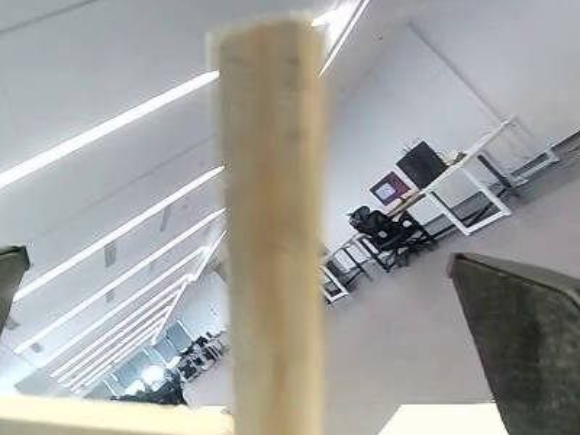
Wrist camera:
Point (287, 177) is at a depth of 0.064 metres.
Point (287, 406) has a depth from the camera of 0.068 metres.
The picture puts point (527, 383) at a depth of 0.074 metres.
